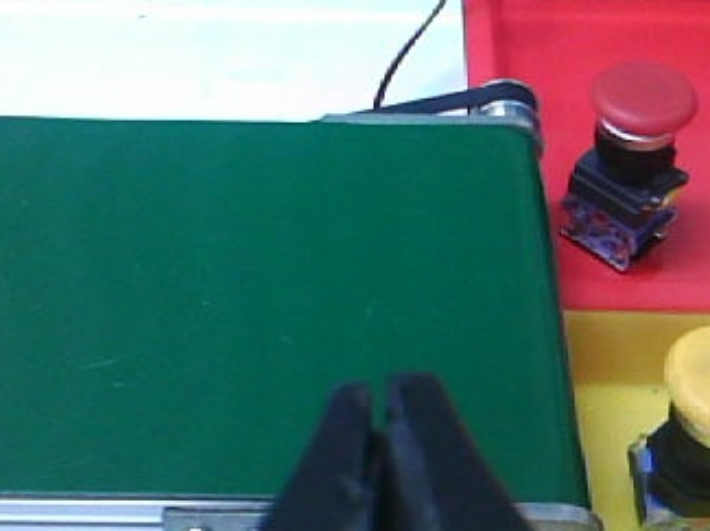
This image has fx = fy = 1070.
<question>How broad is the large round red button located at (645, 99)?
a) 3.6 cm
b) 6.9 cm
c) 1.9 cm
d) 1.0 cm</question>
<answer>a</answer>
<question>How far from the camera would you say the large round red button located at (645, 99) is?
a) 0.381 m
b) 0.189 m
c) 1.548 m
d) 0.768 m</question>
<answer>a</answer>
